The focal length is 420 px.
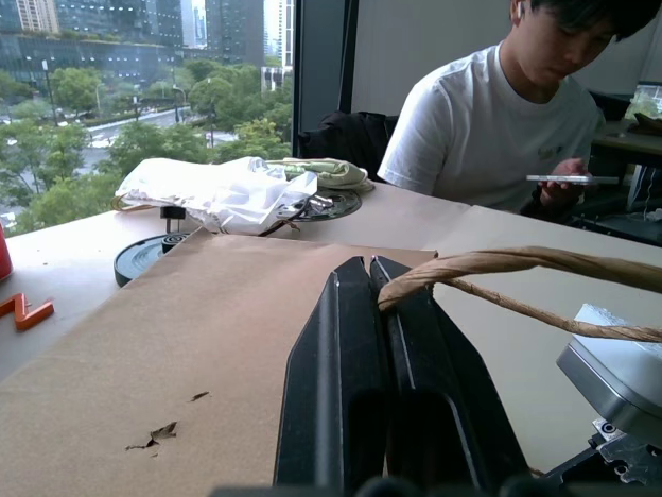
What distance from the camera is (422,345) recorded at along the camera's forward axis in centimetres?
6.4

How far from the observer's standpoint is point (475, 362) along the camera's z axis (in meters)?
0.065

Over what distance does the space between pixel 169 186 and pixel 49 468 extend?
49.0 centimetres

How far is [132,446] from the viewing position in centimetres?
20.6

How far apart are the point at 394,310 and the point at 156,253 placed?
465mm

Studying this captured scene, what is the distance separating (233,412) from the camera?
222 mm

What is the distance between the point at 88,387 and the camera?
0.244 meters

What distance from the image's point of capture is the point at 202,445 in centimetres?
20.2

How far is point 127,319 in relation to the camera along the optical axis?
30.3 centimetres

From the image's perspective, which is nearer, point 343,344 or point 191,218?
point 343,344

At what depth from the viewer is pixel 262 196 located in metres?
0.585

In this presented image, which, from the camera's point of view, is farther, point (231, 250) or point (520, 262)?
point (231, 250)

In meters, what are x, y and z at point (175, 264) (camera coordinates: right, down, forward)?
(-0.141, 0.015, 0.377)

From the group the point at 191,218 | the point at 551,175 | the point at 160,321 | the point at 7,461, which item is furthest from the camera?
the point at 551,175

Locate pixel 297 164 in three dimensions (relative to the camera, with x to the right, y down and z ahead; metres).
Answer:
(-0.058, -0.148, 0.732)

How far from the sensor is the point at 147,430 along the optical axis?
8.41 inches

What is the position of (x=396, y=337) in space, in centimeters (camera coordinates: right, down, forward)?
(1.0, 1.4, 6.6)

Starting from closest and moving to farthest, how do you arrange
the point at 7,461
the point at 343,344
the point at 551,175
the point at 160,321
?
the point at 343,344 → the point at 7,461 → the point at 160,321 → the point at 551,175

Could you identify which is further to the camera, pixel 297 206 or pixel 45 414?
pixel 297 206

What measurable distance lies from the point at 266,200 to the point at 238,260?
219 millimetres

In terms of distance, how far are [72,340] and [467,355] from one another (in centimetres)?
29.0

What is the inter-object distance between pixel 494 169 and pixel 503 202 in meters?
0.081

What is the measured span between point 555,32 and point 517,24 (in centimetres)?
8.9
